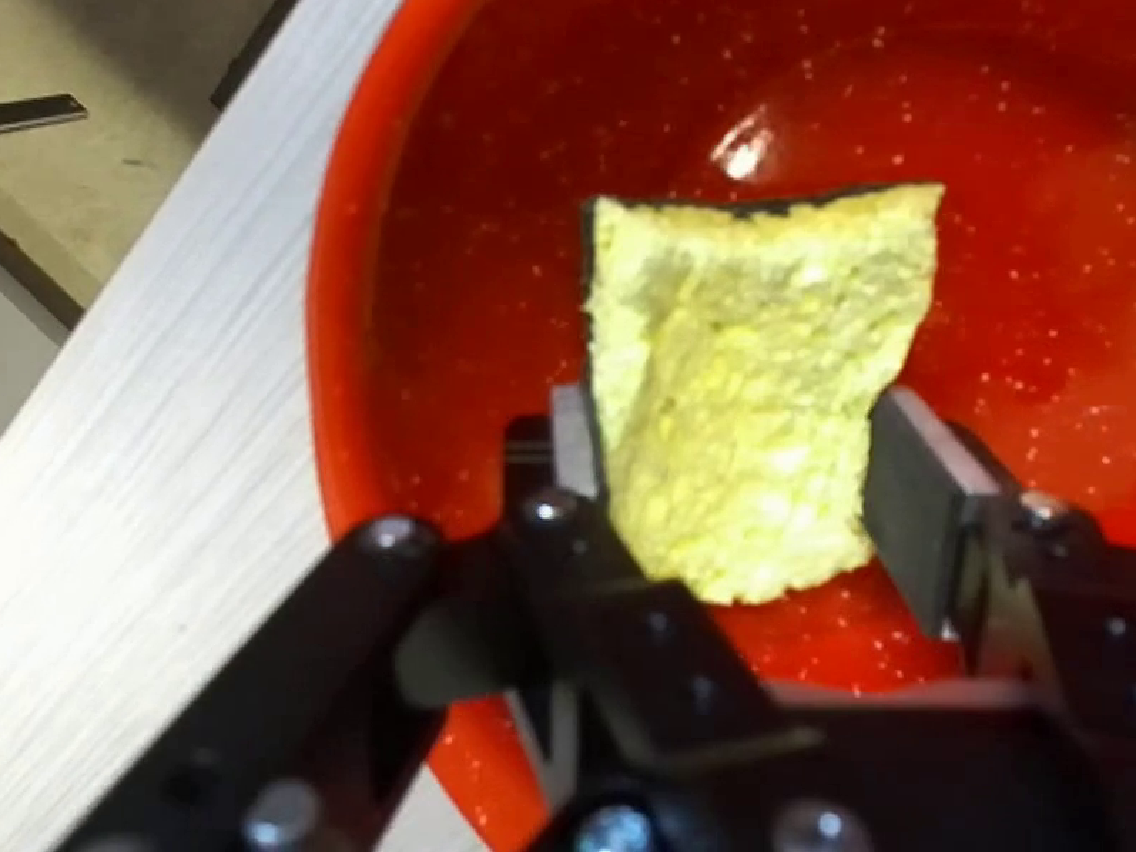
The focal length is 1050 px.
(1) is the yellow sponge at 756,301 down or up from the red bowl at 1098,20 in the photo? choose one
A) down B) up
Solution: A
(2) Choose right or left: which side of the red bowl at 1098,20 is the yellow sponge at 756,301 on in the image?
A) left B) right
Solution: A
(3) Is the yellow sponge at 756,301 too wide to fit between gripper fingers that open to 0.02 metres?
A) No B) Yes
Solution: B
